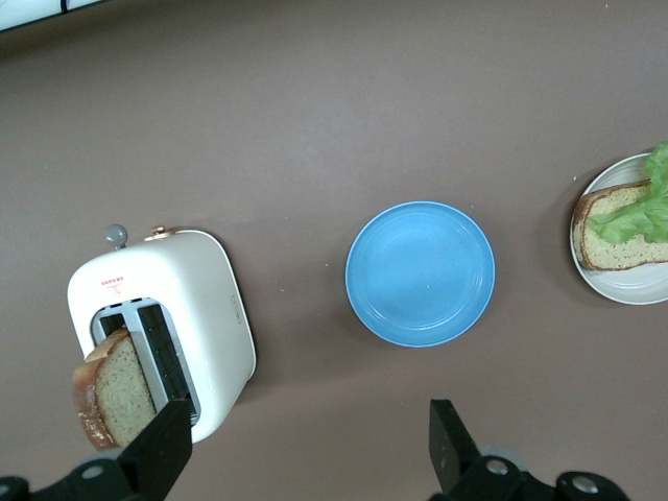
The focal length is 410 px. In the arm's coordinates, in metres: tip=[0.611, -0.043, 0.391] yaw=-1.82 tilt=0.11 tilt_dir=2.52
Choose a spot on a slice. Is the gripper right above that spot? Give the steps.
Slice: pixel (111, 391)
Where the gripper would land: (341, 245)
Offset right in the picture: about -0.210 m
Offset up in the picture: about -0.100 m
Picture right, in the arm's axes = (cos(yaw), sin(yaw)) = (cos(-1.82), sin(-1.82)) = (-0.247, -0.969)
Picture up, in the arm's axes = (-sin(yaw), cos(yaw)) = (0.969, -0.247)
Move = offset right * picture right + offset up * picture up = -0.210 * (-0.247, -0.969) + (-0.100) * (0.969, -0.247) = (-0.045, 0.228) m
New position = tip + move = (0.611, -0.043) + (-0.045, 0.228) = (0.566, 0.185) m
Distance to move = sqrt((-0.045)^2 + 0.228^2) = 0.232 m
Lined up (within 0.02 m)? 0.232 >= 0.02, so no
